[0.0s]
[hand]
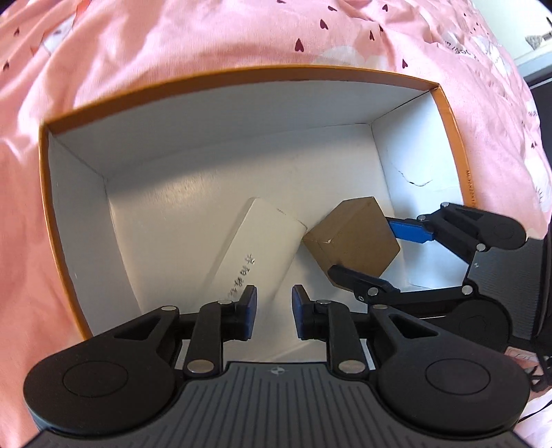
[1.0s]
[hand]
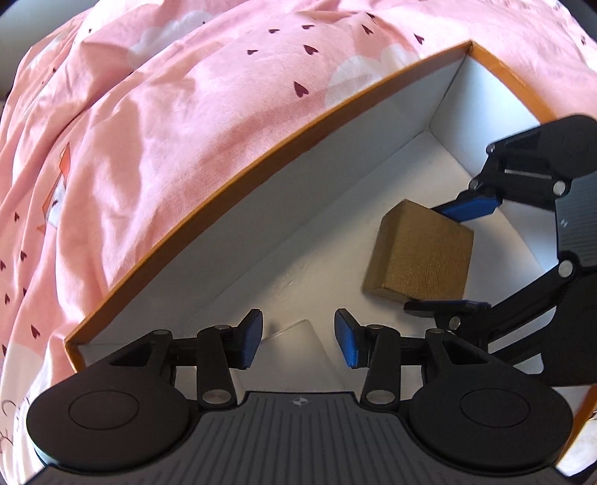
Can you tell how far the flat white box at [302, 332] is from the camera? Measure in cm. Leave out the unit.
19.6
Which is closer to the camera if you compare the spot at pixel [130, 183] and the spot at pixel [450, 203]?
spot at pixel [450, 203]
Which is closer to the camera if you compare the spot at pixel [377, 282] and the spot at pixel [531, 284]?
spot at pixel [531, 284]
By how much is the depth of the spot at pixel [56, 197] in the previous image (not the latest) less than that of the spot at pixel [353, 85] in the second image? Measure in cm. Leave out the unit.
10.9
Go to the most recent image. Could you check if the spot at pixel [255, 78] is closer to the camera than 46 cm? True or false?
True
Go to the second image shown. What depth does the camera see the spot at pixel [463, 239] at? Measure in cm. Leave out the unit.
16.0
